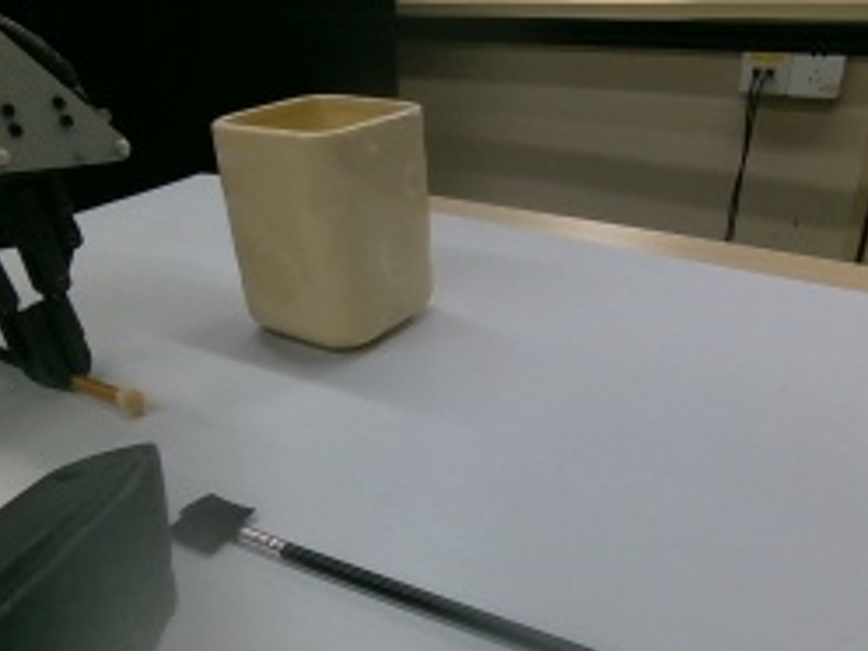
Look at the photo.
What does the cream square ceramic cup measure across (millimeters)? About 98 millimetres.
